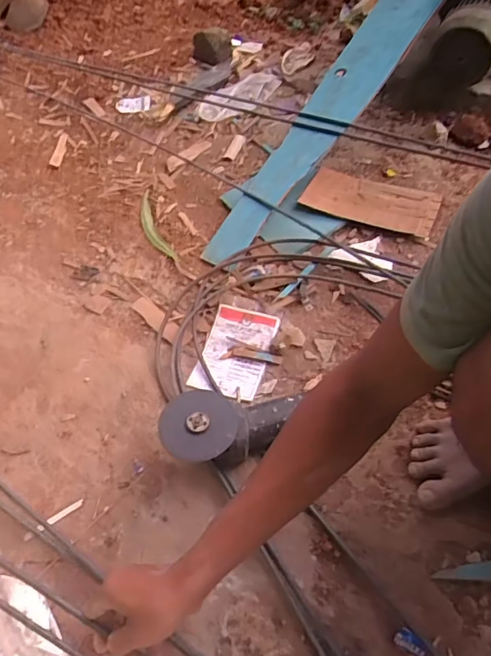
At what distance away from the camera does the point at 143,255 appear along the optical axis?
0.931 meters

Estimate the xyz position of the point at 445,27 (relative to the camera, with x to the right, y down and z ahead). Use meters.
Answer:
(0.407, -0.610, 0.951)

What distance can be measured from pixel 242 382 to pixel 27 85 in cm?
111.9

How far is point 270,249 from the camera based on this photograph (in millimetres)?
873

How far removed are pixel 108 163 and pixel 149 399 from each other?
653mm

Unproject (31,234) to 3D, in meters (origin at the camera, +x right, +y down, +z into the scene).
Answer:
(-0.464, -0.202, 1.015)

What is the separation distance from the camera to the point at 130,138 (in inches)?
44.84

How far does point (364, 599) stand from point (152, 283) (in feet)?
2.027

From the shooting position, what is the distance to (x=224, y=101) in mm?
1101

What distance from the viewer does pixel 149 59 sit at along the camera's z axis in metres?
1.363

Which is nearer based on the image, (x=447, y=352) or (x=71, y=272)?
(x=447, y=352)

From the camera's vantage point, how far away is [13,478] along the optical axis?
68.8 cm

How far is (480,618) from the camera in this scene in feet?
1.784

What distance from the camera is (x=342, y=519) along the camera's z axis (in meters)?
0.609

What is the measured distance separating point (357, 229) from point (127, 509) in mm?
640

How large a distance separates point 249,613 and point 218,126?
103.2cm

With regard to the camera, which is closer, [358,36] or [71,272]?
[71,272]

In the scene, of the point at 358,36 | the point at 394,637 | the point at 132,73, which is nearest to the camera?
the point at 394,637

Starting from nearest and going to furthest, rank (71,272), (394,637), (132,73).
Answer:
(394,637), (71,272), (132,73)

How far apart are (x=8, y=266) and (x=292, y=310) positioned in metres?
0.590

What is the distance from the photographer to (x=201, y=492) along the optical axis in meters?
0.659

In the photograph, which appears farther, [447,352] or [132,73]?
[132,73]

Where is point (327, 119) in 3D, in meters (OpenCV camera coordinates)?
(0.172, -0.438, 0.985)
